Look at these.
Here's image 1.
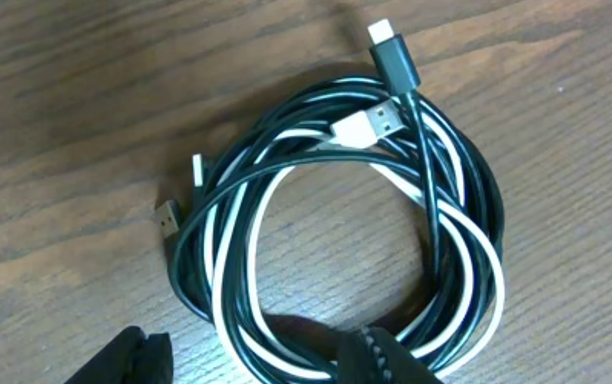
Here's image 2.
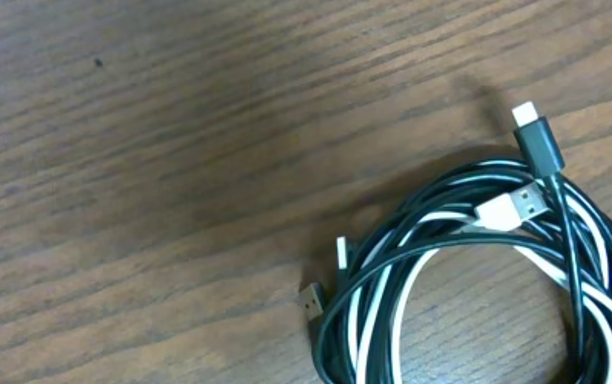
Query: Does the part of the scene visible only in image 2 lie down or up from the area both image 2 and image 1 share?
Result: Up
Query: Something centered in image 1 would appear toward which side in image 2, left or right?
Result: Right
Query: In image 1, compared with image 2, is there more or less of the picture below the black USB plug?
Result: More
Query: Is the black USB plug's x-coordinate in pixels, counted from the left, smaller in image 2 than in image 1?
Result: No
